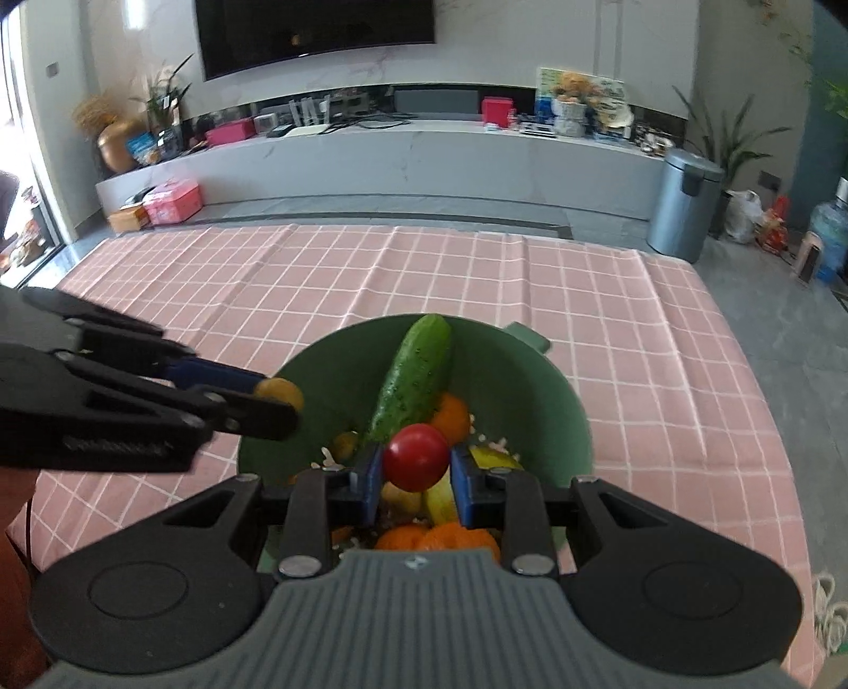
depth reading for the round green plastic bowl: 264 mm.
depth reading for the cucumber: 249 mm.
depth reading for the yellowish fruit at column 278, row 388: 187 mm.
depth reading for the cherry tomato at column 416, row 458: 137 mm.
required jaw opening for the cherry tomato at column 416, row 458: 23 mm.
